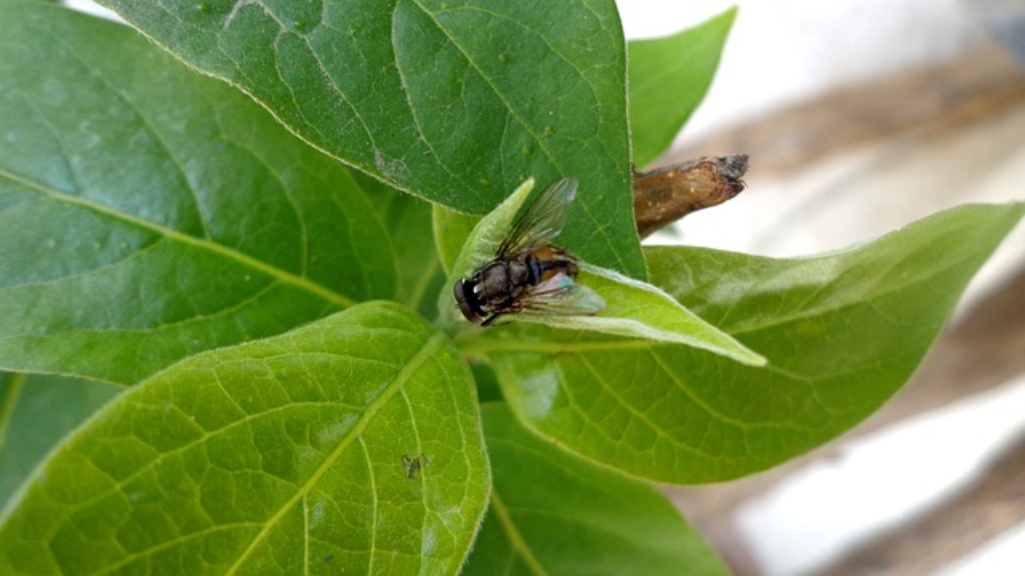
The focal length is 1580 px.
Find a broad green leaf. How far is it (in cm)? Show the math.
Position in the image: (771, 316)
Opposite edges: (530, 426), (1020, 215)
Size in pixels = sqrt((1020 - 530)^2 + (426 - 215)^2) = 533 px
Real size ≈ 3.0 cm
Depth = focal length * real size / size in pixels = 1580 * 3.0 / 533 = 8.9 cm
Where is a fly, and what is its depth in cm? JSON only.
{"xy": [530, 268], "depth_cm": 8.9}
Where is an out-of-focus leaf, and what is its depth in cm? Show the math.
Position in the image: (671, 82)
Opposite edges: (633, 160), (731, 8)
Size in pixels = sqrt((731 - 633)^2 + (160 - 8)^2) = 181 px
Real size ≈ 1.2 cm
Depth = focal length * real size / size in pixels = 1580 * 1.2 / 181 = 10.5 cm
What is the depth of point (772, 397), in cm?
9.1
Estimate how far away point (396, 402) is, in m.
0.080
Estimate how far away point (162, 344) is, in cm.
8.7
